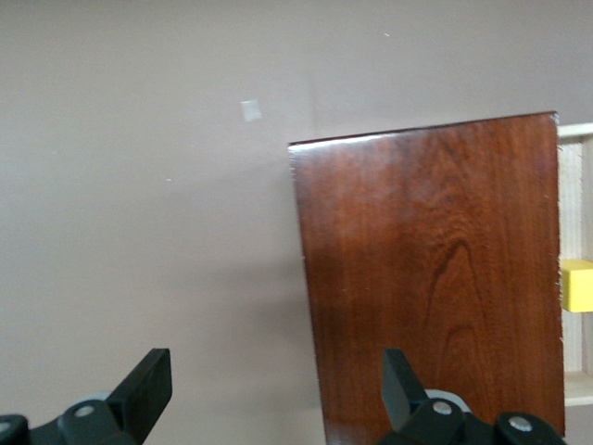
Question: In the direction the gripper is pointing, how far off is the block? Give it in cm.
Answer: 23.7 centimetres

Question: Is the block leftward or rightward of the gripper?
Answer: Right

